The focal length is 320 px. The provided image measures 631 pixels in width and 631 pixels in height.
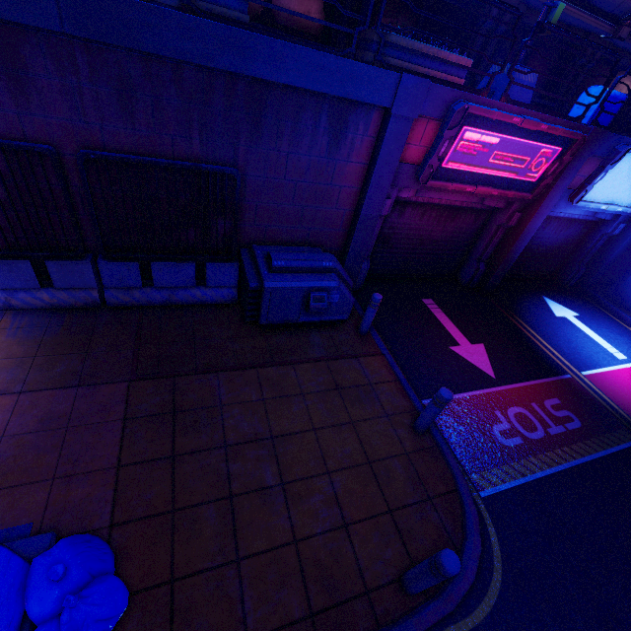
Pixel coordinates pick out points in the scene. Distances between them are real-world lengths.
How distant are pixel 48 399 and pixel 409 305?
8.00 meters

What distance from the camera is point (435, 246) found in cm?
957

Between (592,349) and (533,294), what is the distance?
8.67 ft

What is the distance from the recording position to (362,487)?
4.62 meters

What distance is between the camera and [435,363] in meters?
7.30

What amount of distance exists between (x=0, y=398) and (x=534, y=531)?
8150mm

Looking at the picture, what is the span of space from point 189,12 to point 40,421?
5.98 meters

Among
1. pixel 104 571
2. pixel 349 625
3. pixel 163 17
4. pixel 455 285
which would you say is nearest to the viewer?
pixel 104 571

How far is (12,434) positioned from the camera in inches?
165

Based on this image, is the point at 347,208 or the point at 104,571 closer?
the point at 104,571

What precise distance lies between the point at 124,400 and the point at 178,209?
3.31 metres

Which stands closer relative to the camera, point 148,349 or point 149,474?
point 149,474

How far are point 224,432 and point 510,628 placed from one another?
14.5 ft

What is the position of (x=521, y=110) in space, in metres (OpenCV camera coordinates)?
(4.24, -4.21, 6.50)

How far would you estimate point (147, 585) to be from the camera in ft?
11.0

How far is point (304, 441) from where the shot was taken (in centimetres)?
497

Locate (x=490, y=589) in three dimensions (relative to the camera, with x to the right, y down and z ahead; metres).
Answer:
(2.31, 3.61, 4.16)

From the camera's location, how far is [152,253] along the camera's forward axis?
237 inches

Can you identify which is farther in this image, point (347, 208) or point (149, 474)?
point (347, 208)

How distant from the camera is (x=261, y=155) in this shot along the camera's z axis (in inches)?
230

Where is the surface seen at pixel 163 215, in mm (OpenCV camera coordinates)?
(-2904, -1908, 6016)

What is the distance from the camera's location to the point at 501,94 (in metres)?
7.06

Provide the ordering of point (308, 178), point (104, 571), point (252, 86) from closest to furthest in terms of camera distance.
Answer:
1. point (104, 571)
2. point (252, 86)
3. point (308, 178)
